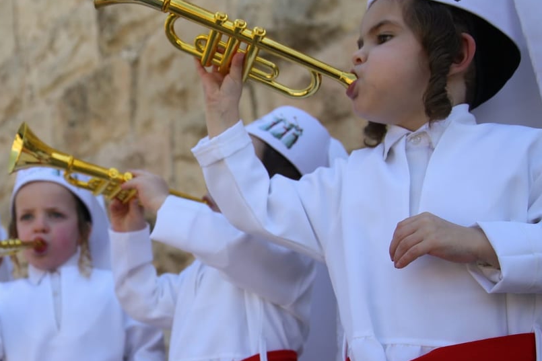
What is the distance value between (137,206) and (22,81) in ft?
10.9

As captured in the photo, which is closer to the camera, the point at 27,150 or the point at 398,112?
the point at 398,112

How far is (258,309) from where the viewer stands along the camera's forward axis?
2.57 meters

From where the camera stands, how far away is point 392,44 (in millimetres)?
2128

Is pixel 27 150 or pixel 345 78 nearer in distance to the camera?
pixel 345 78

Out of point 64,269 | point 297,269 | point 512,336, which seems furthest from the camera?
point 64,269

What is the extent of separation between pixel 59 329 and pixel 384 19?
165 centimetres

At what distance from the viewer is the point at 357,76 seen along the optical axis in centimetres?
213

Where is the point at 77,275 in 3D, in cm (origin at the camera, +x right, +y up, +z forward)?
(-71, -35, 326)

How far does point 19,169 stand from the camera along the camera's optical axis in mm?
2954

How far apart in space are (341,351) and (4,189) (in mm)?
3772

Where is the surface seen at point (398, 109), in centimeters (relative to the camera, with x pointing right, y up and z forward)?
(30, 17, 211)

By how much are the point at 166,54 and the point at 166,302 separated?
212cm

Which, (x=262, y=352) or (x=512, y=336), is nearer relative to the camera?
(x=512, y=336)

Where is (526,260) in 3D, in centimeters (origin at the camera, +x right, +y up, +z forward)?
(49, -15, 172)

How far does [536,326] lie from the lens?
1.85 m

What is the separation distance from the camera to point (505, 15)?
2.21 meters

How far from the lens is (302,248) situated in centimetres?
214

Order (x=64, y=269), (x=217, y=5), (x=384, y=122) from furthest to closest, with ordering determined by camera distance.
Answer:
(x=217, y=5)
(x=64, y=269)
(x=384, y=122)

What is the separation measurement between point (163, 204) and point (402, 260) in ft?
2.95

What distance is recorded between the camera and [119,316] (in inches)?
126

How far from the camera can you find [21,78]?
19.2 feet

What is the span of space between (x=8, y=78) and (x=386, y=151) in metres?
4.44
